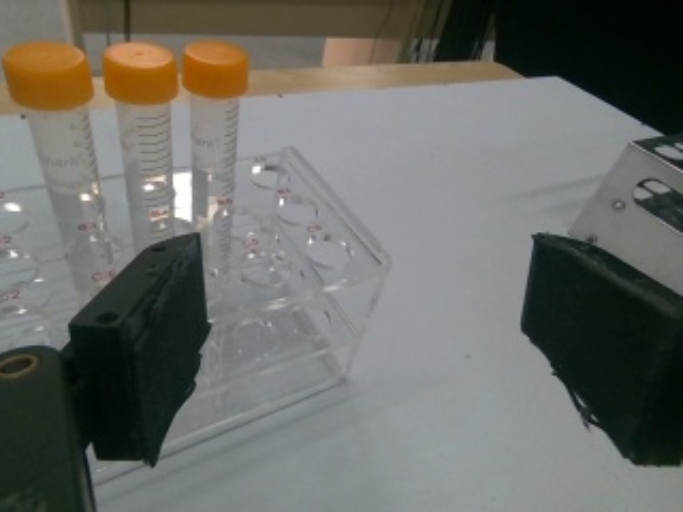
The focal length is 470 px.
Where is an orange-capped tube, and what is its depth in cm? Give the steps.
Pixel: (216, 60)
Edges: (216, 41), (216, 274)
Size in pixels = 274 - 41 = 233 px
True size ≈ 7.5 cm
Depth = focal length · true size / size in pixels = 470 · 7.5 / 233 = 15.1 cm
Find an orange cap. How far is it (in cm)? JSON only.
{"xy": [45, 67], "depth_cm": 12.0}
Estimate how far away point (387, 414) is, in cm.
19.9
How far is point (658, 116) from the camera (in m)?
1.013
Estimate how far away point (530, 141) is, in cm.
43.1
